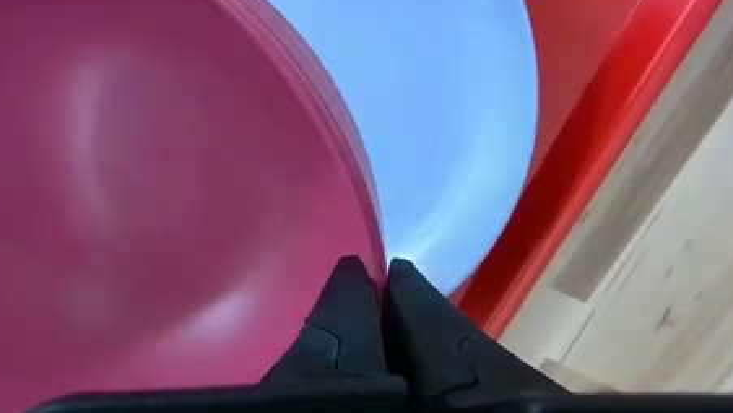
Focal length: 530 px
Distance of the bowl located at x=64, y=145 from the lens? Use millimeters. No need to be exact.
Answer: 143
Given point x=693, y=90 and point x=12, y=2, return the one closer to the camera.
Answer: point x=12, y=2
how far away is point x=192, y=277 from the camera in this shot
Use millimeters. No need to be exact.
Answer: 153
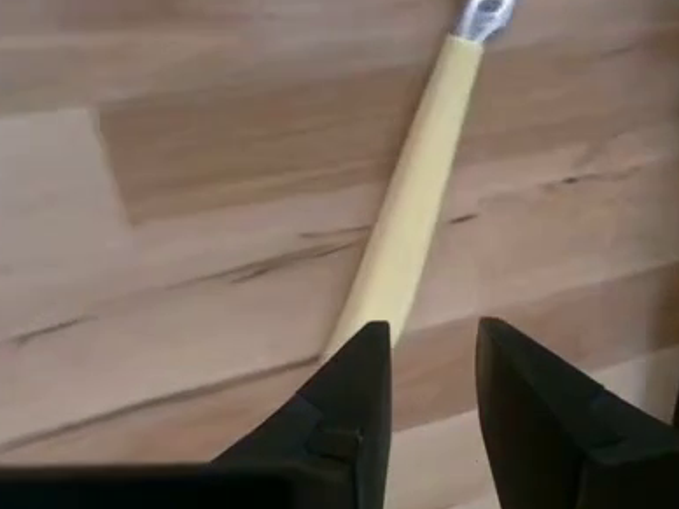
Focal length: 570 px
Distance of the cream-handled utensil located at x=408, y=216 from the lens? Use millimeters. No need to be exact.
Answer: 161
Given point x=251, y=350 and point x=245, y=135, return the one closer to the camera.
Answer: point x=245, y=135
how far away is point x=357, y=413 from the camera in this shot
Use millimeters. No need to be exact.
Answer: 68
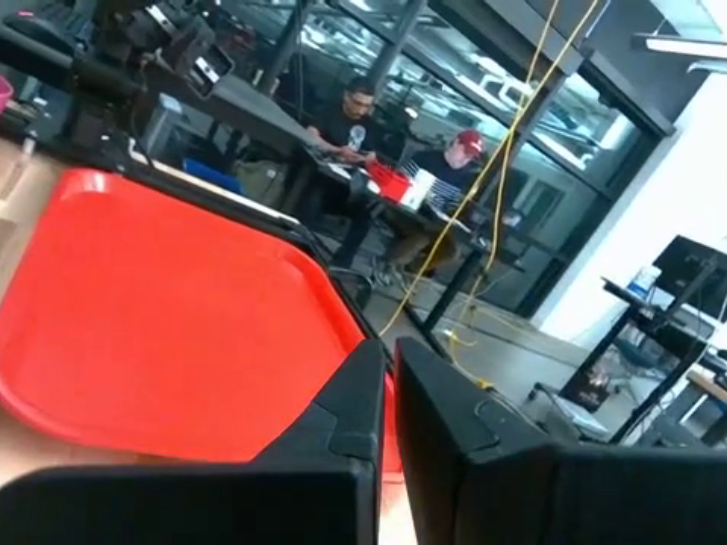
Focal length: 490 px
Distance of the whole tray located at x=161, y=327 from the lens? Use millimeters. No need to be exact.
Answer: 420
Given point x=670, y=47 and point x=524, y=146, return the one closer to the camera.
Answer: point x=670, y=47
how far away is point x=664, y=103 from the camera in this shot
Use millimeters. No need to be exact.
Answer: 4654
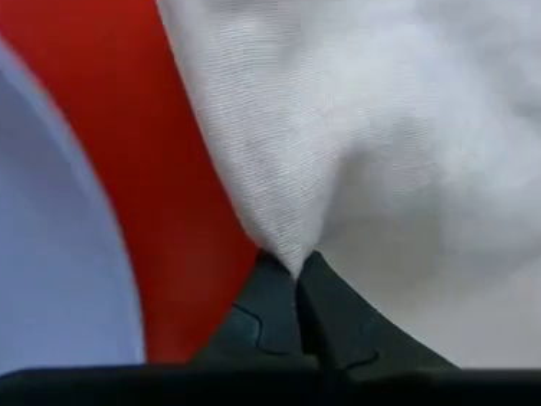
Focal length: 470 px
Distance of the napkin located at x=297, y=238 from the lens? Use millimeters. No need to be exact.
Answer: 111
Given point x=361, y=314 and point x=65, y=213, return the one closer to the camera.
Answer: point x=361, y=314
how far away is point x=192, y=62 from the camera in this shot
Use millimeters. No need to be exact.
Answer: 117
